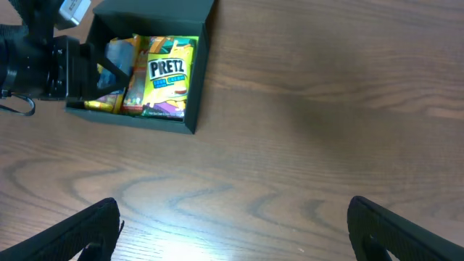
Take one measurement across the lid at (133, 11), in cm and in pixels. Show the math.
True size ≈ 20.3 cm
Edges: (93, 11), (209, 11)
Apparent size = 209 - 93 = 116 px
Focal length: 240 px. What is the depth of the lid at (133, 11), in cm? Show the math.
Distance = focal length * true size / apparent size = 240 * 20.3 / 116 = 42.0 cm
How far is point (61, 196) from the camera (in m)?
0.413
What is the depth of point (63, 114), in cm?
44.9
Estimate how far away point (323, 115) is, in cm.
43.8
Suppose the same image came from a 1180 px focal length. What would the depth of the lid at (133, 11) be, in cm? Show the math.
Distance = focal length * true size / apparent size = 1180 * 20.3 / 116 = 206.5 cm
